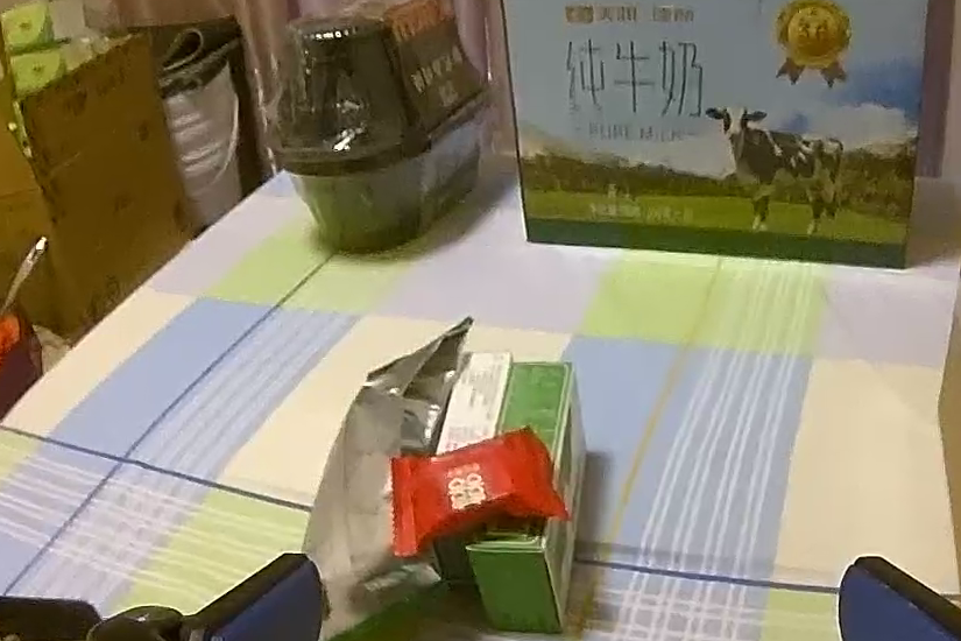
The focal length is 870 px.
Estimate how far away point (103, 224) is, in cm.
118.2
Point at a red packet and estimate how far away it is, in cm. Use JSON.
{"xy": [475, 492], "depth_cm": 31.7}
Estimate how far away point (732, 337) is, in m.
0.514
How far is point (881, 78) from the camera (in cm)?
49.7
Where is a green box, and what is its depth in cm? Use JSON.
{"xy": [520, 582], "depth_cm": 32.9}
